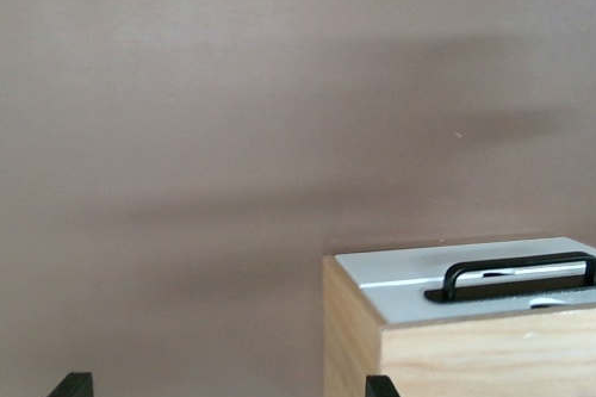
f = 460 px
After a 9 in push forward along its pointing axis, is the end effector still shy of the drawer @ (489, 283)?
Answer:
yes
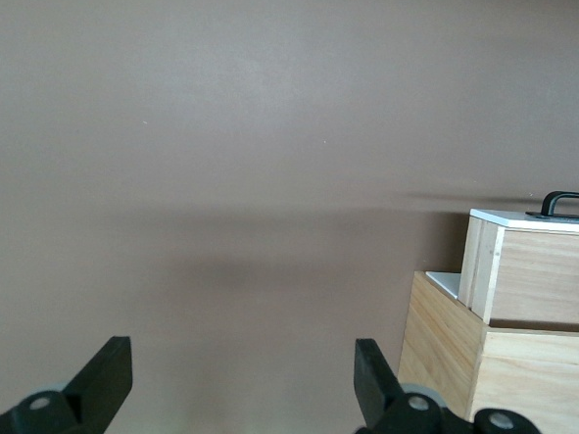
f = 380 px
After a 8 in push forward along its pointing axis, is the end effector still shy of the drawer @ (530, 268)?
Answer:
yes
